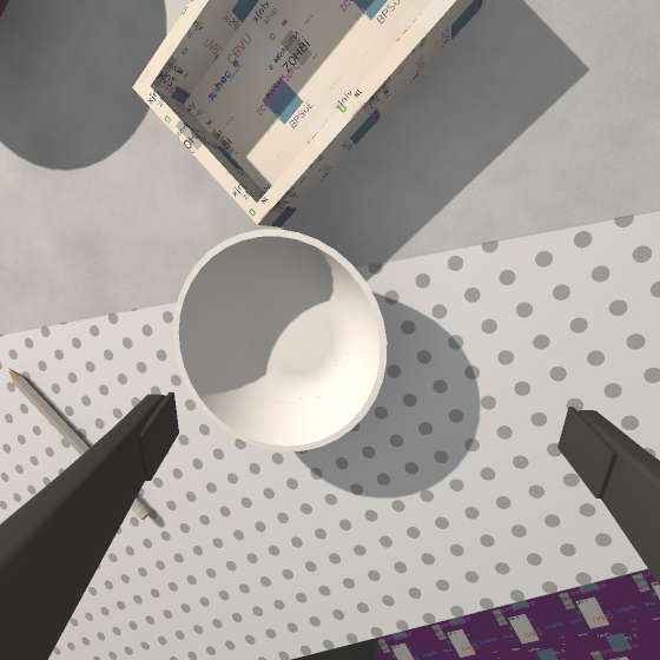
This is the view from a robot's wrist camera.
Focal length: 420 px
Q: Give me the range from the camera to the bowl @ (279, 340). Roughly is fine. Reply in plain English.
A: Roughly 0.22m.
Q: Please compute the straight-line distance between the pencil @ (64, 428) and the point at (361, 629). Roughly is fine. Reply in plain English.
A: About 0.22m apart.
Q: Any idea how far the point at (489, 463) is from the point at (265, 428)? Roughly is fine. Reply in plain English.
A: Looks like 0.11m.
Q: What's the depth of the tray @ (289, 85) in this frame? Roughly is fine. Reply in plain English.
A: About 0.20m.
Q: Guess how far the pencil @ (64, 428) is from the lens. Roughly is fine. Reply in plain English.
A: It's about 0.27m away.
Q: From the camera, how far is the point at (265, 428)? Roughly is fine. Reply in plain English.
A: Roughly 0.21m from the viewpoint.
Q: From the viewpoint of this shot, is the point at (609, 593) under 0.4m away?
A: Nope
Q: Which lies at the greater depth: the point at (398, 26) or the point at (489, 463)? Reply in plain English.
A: The point at (489, 463) lies farther out.
